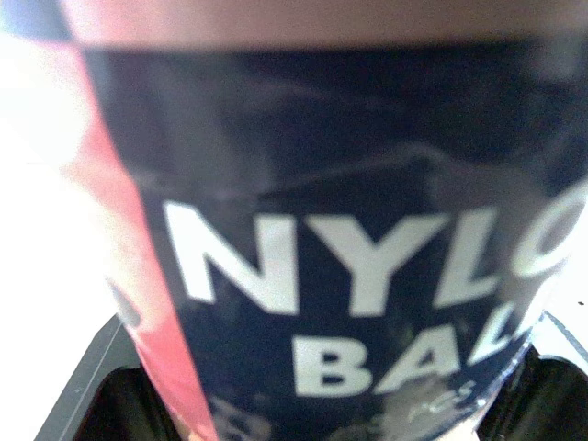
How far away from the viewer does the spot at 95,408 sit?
55mm

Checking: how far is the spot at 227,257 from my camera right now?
43mm

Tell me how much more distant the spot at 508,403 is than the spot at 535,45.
31mm

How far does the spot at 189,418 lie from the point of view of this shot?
61mm

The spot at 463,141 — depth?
36mm

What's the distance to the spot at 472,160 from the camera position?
37mm

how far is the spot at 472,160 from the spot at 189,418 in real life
59mm

